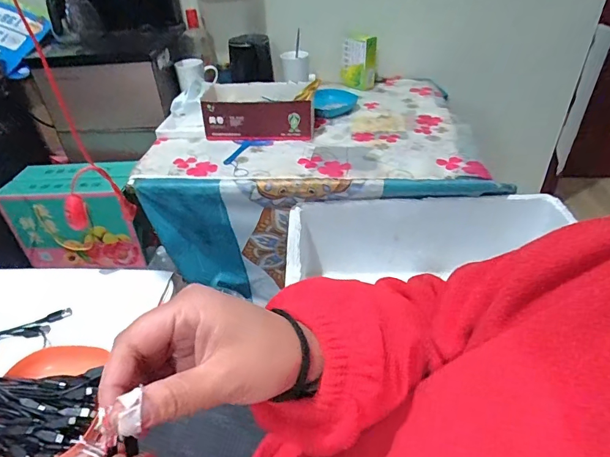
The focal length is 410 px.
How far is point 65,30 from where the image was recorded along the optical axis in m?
1.00

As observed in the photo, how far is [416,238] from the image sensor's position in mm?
902

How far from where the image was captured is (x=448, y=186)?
0.80 meters

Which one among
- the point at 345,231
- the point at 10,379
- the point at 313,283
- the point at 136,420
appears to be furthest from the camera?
the point at 345,231

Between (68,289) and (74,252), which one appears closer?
(68,289)

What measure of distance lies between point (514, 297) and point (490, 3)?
3.236ft

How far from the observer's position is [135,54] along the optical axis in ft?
3.63

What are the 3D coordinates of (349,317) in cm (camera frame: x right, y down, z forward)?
(3.0, 6.1, 28.5)

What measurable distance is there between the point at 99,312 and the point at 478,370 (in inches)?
20.13

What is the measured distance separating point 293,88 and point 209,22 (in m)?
0.37

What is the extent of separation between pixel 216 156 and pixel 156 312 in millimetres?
705

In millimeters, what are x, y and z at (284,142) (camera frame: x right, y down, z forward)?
(-47, -194, 924)

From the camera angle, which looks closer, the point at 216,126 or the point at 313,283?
the point at 313,283

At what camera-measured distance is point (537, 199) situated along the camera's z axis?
80.7 cm

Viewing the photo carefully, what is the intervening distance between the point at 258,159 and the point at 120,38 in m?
0.58

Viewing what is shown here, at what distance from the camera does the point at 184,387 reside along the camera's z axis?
207 millimetres

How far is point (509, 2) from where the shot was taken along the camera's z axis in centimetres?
102.3

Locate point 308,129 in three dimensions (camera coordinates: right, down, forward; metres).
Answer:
(0.007, -0.224, 0.929)

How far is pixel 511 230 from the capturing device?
870mm

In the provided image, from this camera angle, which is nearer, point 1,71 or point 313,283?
point 313,283

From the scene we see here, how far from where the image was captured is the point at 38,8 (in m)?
1.09

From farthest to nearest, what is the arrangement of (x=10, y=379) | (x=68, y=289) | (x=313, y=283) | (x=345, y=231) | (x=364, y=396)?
(x=345, y=231) → (x=68, y=289) → (x=10, y=379) → (x=313, y=283) → (x=364, y=396)

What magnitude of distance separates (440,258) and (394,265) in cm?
9.9
